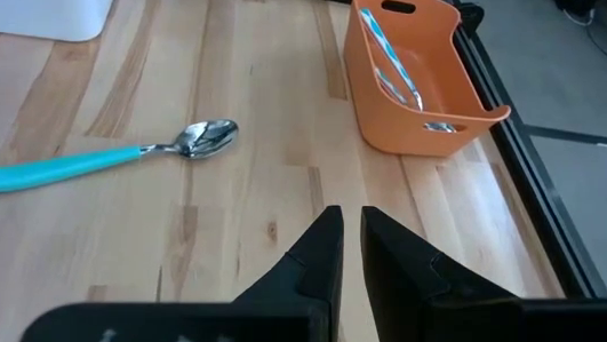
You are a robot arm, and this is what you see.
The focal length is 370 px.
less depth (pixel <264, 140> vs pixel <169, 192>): Pixel <169, 192>
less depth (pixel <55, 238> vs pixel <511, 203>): Pixel <55, 238>
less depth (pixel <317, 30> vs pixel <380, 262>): Pixel <380, 262>
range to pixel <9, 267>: 10 inches
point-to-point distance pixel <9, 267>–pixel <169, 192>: 4 inches
